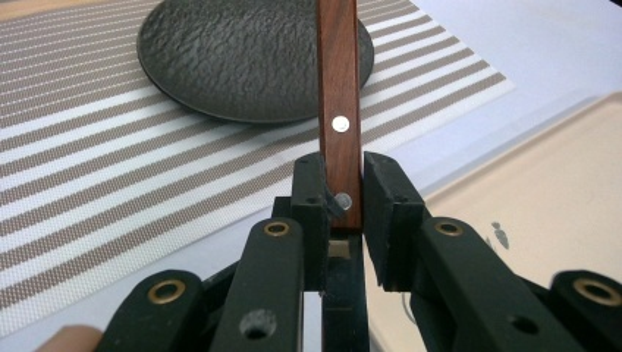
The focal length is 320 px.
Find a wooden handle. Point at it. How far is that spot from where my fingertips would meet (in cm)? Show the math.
Where the fingertips would meet: pixel (339, 181), depth ≈ 11.2 cm
Wooden handle: pixel (338, 22), depth ≈ 11.1 cm
Ahead = object depth − fingertip depth = 11.1 − 11.2 = -0.1 cm
Right of the fingertips ≈ 0.0 cm
Down from the fingertips ≈ -5.6 cm
Straight-line distance = √(ahead² + right² + down²) = √((-0.1)² + 0.0² + (-5.6)²) = 5.6 cm
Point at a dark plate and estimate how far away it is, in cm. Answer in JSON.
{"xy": [228, 55], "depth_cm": 29.1}
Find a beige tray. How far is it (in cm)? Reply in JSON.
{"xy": [539, 200], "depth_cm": 24.9}
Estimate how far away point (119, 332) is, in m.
0.050
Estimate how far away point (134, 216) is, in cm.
20.7
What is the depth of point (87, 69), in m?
0.274
